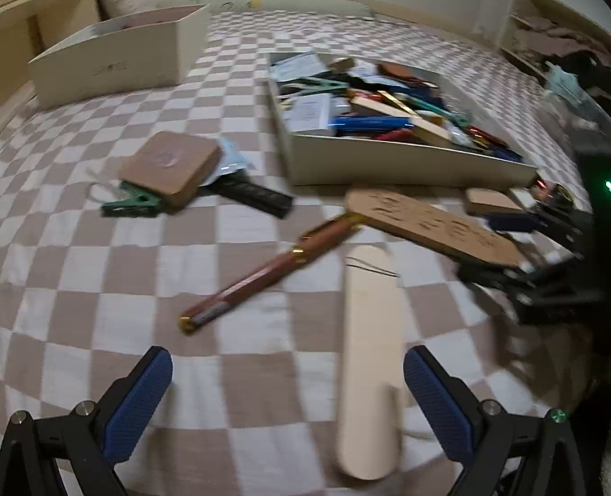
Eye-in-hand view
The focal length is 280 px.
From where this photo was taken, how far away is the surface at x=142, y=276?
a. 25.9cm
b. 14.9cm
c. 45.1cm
b.
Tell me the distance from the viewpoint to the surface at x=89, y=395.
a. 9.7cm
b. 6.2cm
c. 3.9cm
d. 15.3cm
a.
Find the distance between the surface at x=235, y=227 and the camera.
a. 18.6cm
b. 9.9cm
a.
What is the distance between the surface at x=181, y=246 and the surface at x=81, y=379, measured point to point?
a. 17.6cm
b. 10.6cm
b.
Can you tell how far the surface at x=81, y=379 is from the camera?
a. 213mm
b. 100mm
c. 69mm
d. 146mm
b.
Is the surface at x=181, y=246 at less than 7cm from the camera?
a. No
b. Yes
a.
